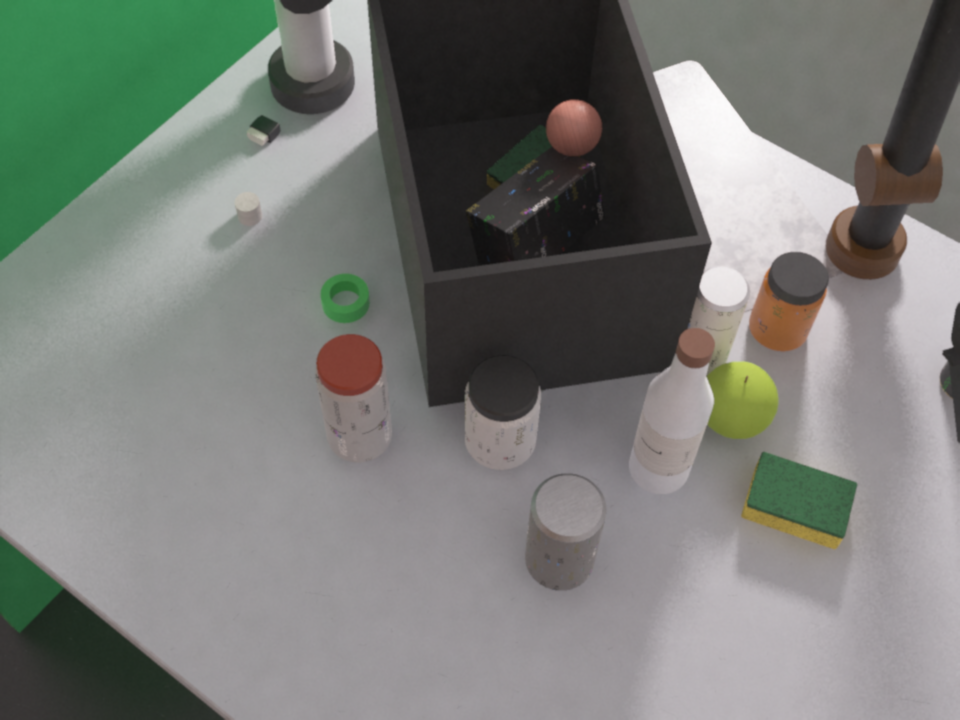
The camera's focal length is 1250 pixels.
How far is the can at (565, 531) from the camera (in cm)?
106.2
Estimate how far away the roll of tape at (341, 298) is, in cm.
133.0
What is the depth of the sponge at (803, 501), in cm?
115.4
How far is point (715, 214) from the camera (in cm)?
140.7
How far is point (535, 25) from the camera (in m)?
1.358
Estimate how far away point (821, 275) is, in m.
1.243
